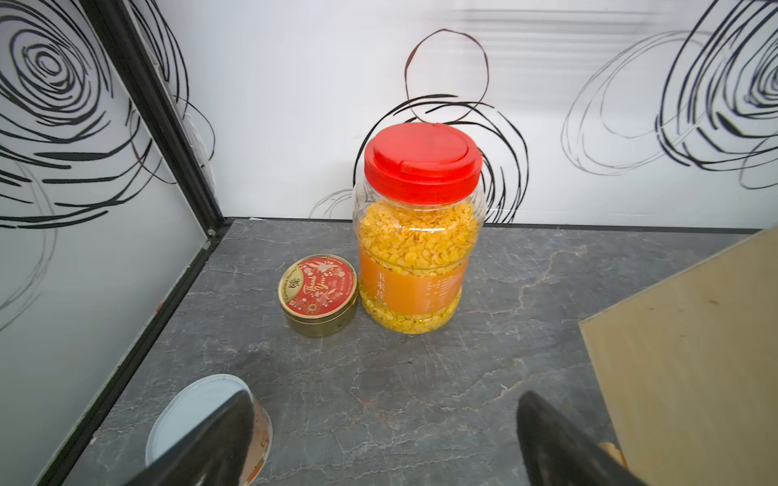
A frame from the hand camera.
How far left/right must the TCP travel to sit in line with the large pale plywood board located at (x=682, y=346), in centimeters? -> Approximately 22.8 centimeters to the right.
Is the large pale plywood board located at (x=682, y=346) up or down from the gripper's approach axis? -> Move the gripper down.
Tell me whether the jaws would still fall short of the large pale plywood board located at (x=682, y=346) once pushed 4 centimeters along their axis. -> Yes.
